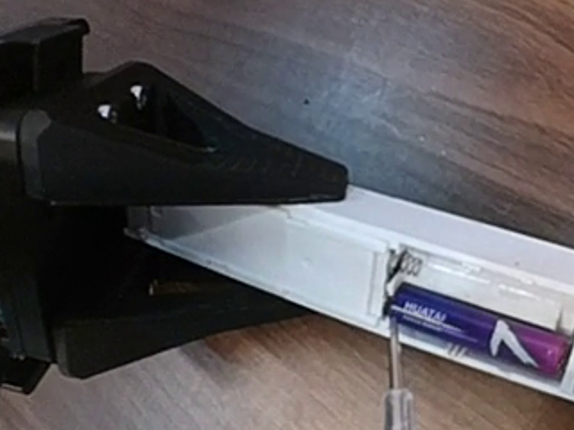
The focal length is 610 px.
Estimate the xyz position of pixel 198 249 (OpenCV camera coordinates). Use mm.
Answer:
(-25, 10, 170)

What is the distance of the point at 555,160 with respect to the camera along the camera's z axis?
0.508 feet

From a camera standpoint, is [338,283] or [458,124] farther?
[458,124]

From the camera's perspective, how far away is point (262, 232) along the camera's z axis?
15.6cm

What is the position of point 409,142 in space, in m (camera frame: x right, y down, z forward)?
(0.037, -0.022, 0.179)

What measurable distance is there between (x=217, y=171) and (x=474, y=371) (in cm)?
8.6

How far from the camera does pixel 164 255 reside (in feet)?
0.623

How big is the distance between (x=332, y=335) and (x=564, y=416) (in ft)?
0.236

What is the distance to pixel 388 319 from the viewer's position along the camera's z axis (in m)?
0.146

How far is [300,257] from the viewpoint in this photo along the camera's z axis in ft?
0.500

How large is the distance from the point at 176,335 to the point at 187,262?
3.1 centimetres

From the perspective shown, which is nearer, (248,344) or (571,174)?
(571,174)

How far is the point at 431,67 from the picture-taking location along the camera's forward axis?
0.591 ft

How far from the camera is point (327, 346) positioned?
0.593ft

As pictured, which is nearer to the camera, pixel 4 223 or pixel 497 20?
pixel 4 223

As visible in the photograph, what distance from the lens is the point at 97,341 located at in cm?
15.6

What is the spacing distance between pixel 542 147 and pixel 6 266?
148 millimetres
